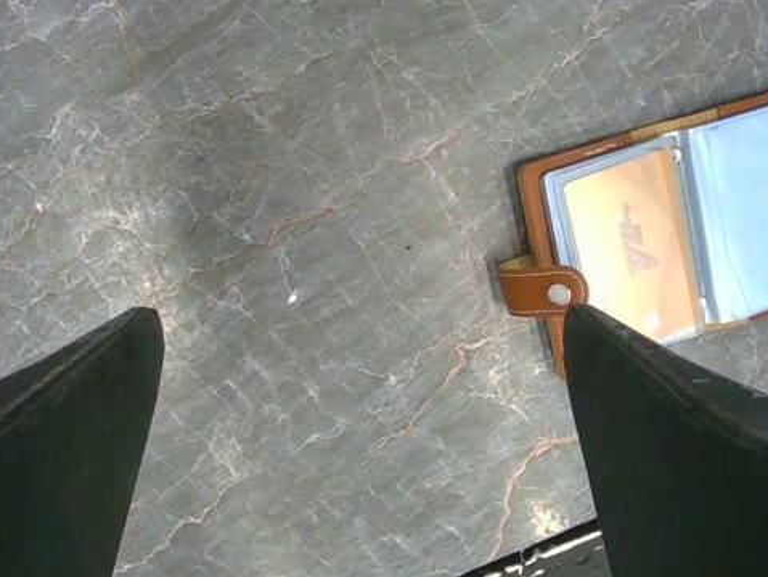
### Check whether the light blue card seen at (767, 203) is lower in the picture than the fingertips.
No.

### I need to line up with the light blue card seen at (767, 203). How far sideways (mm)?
Maybe 188 millimeters right.

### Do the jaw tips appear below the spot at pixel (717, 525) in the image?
No.

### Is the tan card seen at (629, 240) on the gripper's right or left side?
Right, judging by the image.

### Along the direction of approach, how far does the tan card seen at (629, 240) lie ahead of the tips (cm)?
That'd be 11.3 centimeters.

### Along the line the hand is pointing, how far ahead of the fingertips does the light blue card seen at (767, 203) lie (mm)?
It's 133 millimeters.

